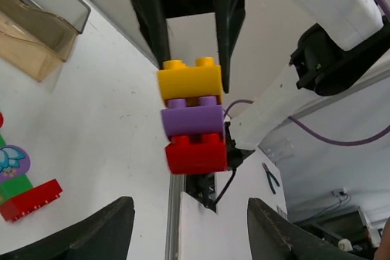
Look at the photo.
**Question:** How deep is the grey bin seen at (43,12) relative to the fingertips, in the gripper's pointing direction in cm?
**Answer:** 37.9 cm.

**Question:** What lateral offset do the fingertips have to make up to be aligned with the grey bin seen at (43,12) in cm?
**Answer:** 22.9 cm left.

